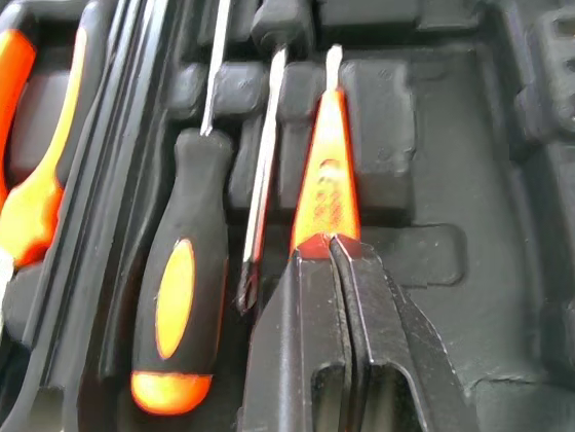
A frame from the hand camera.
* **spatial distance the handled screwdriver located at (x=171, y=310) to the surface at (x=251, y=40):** 9.3cm
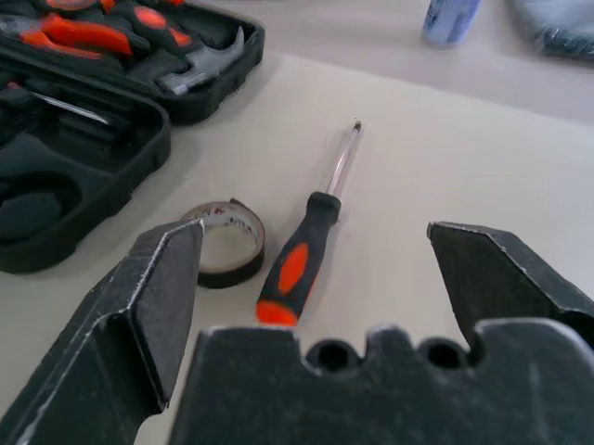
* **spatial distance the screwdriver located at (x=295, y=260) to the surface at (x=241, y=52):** 20.7cm
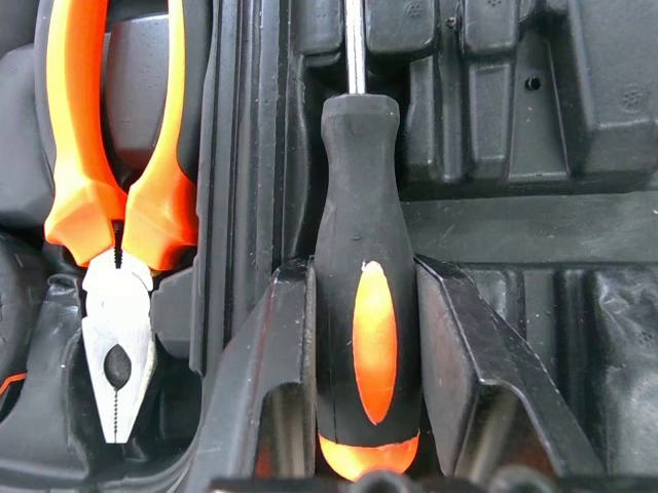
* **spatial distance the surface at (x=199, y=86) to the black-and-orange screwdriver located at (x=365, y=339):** 7.5cm
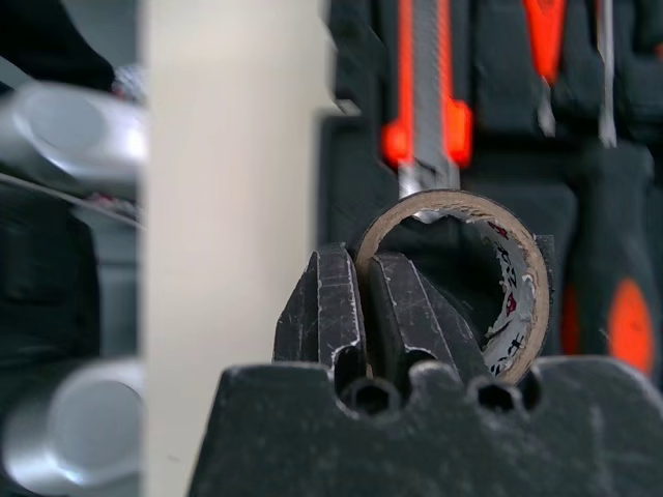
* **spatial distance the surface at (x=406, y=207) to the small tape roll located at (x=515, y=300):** 4.1cm
